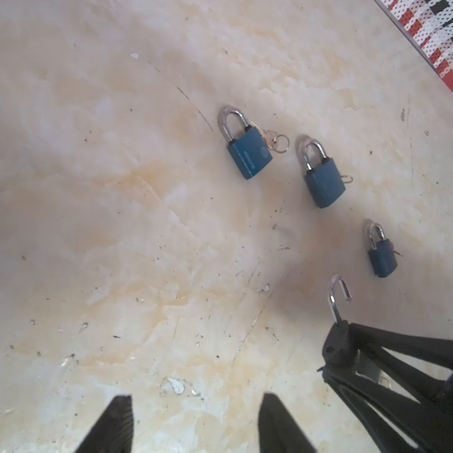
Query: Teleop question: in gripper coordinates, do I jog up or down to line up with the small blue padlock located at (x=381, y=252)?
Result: Down.
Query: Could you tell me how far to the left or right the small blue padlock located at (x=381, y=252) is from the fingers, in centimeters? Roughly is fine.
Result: Right by 24 cm.
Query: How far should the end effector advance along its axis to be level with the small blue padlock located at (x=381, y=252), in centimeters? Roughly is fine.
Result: 26 cm.
